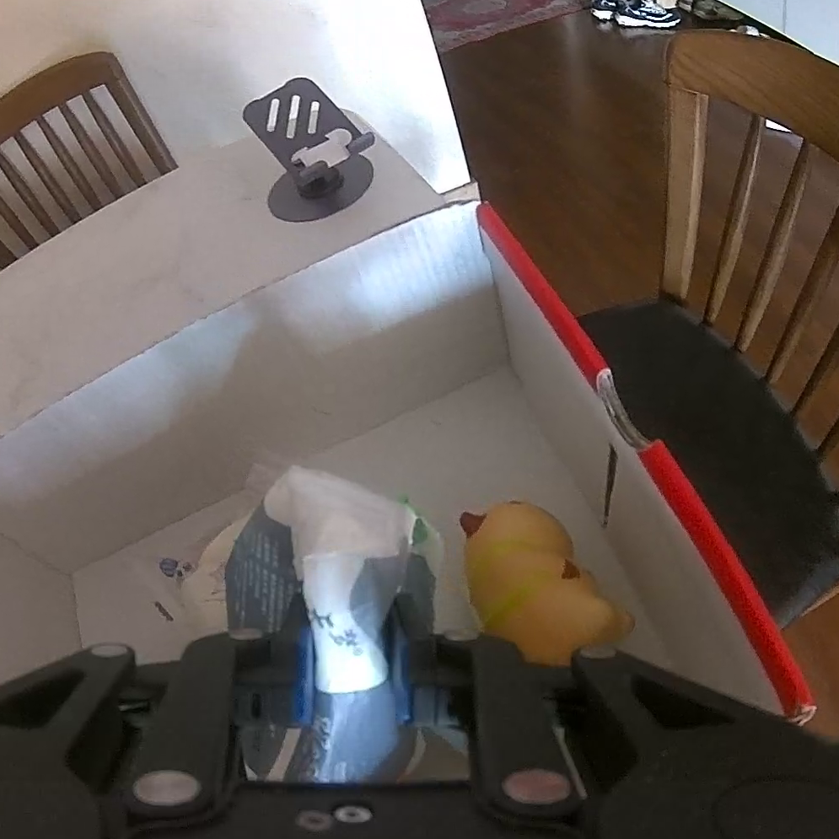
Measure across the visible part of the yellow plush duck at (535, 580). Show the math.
Actual span ≈ 4.2 cm
Opposite edges: (481, 621), (573, 553)
Span in pixels = √((573 - 481)² + (621 - 553)²) = 114 px
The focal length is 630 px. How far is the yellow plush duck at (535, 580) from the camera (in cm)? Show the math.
Distance = focal length · actual span / span in pixels = 630 · 4.2 / 114 = 23.2 cm
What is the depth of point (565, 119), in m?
1.552
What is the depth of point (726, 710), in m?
0.065
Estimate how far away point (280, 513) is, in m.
0.149
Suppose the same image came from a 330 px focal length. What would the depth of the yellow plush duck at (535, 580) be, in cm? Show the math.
Distance = focal length · actual span / span in pixels = 330 · 4.2 / 114 = 12.2 cm
